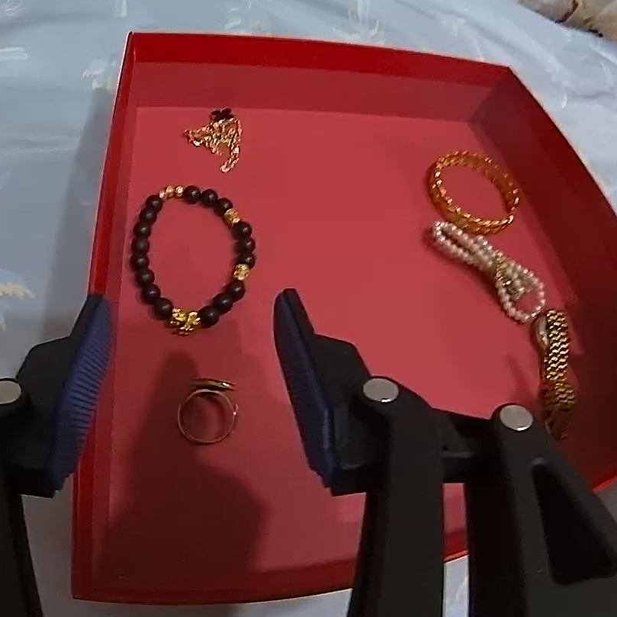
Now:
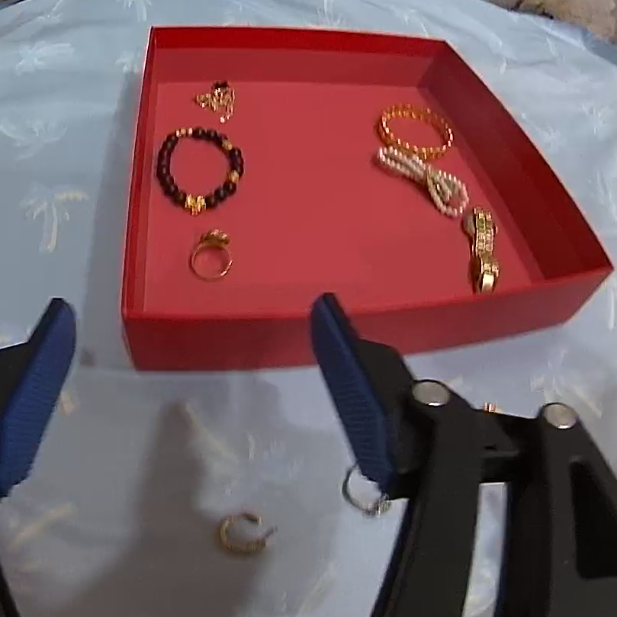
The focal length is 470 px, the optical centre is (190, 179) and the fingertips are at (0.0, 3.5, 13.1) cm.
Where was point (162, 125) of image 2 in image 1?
[139, 177]
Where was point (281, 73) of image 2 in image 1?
[302, 99]
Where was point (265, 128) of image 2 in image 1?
[282, 178]
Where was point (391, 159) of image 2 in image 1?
[451, 240]
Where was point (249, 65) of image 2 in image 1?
[259, 87]
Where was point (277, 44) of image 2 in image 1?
[297, 61]
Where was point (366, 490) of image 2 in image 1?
out of view
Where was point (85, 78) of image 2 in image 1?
[41, 98]
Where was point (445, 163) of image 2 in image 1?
[508, 238]
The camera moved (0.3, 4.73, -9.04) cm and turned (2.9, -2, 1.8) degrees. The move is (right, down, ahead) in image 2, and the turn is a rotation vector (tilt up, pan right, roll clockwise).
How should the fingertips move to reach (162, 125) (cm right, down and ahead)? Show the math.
Match in image 1: (139, 177)
Lens distortion: small
With the camera's turn undone = (139, 177) rotated by (-2.9, 2, -1.8) degrees = (156, 202)
Disparity in y = 202 − 125 = 77 px
Pixels from centre = 202 − 179 = 23 px
Depth = (focal length × move down − pixels from centre × move ahead) / disparity = (470 × 4.73 − 23 × (-9.04)) / 77 = (2223.1 − (-207.92)) / 77 = 2431.02 / 77 = 31.6 cm
Right of the camera = (x − centre x) × depth / focal length = (162 − 190) × 31.6 / 470 = -1.9 cm
Down from the camera = (y − centre y) × depth / focal length = (125 − 179) × 31.6 / 470 = -3.6 cm
Offset = (right, down, depth) − fingertips = (-1.9, -3.6, 31.6) − (0.0, 3.5, 13.1) = (-1.9, -7.1, 18.5) cm
Would closing now pinch that exact spot? no
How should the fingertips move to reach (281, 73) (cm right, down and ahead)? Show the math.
Match in image 1: (302, 99)
Lens distortion: small
With the camera's turn undone = (302, 99) rotated by (-2.9, 2, -1.8) degrees = (316, 119)
Disparity in y = 119 − 73 = 46 px
Pixels from centre = 119 − 179 = -60 px
Depth = (focal length × move down − pixels from centre × move ahead) / disparity = (470 × 4.73 − (-60) × (-9.04)) / 46 = (2223.1 − 542.4) / 46 = 1680.7 / 46 = 36.5 cm
Right of the camera ≈ 7.3 cm
Down from the camera ≈ -8.5 cm
Offset = (right, down, depth) − fingertips = (7.3, -8.5, 36.5) − (0.0, 3.5, 13.1) = (7.3, -12.0, 23.4) cm
Would closing now pinch that exact spot? no
